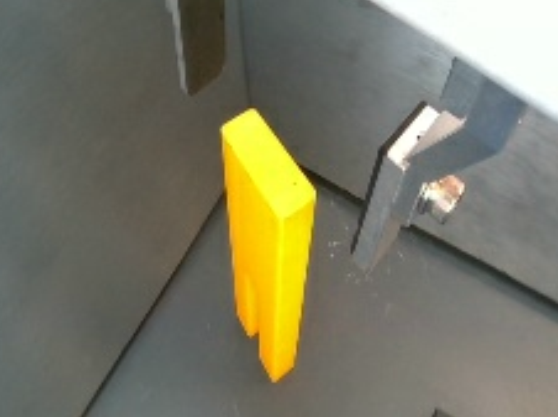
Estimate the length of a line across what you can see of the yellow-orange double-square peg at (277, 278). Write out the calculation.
Physical size ≈ 14.6 cm
Endpoints: (264, 125), (286, 371)
Size in the image = √((286 - 264)² + (371 - 125)²) = 247 px
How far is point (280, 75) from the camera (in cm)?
36.9
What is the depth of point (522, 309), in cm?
30.5
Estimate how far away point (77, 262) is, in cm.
27.3
